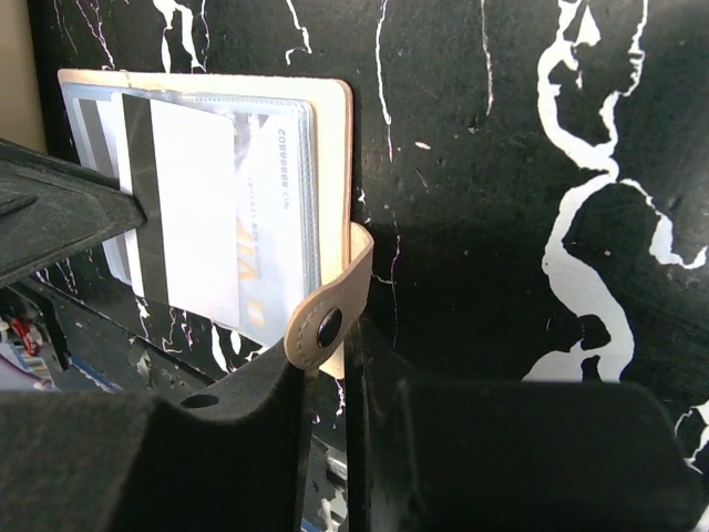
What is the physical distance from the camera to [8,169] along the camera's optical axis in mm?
150

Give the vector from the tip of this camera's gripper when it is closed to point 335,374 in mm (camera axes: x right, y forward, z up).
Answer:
(0, 16, -23)

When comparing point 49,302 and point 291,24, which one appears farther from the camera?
point 49,302

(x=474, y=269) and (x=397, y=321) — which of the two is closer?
(x=474, y=269)

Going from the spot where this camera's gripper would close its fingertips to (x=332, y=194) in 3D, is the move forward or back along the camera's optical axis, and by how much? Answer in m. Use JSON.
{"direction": "back", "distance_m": 0.018}

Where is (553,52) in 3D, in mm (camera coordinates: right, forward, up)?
(42, 91, 46)

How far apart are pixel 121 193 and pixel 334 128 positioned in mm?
98

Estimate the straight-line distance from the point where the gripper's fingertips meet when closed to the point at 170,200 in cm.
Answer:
7.9

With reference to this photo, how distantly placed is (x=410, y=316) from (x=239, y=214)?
6.8 cm

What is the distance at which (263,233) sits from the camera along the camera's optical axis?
14.9 centimetres

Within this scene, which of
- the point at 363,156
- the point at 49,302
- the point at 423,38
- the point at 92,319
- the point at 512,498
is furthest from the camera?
the point at 49,302

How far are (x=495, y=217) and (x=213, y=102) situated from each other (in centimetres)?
9.7

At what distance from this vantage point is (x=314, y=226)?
13.7cm

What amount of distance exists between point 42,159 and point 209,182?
0.225 ft

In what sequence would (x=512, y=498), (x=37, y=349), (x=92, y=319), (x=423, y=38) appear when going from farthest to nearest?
(x=37, y=349) → (x=92, y=319) → (x=423, y=38) → (x=512, y=498)

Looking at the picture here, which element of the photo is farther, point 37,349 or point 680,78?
point 37,349

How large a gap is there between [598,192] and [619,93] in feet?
0.07

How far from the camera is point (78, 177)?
163 millimetres

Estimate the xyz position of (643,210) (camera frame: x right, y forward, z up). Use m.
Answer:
(0.062, 0.093, 0.013)

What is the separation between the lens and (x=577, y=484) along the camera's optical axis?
0.03m

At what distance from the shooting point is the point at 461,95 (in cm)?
10.5

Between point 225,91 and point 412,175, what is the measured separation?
6.9cm

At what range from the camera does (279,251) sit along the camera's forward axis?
0.486ft

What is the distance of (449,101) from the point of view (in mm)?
107

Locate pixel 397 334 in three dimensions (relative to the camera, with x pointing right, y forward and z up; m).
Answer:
(0.014, 0.145, -0.021)

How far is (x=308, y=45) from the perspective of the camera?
123mm

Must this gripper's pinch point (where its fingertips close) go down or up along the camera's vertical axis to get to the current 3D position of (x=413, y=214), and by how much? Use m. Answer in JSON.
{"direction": "up", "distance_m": 0.033}
